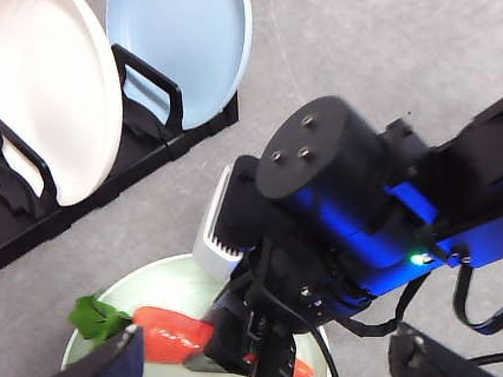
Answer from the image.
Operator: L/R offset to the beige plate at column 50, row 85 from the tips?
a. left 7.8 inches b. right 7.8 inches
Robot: a. left 7.8 inches
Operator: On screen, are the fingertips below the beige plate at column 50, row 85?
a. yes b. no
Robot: a. yes
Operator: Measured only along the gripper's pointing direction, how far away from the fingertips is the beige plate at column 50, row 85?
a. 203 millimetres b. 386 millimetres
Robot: b. 386 millimetres
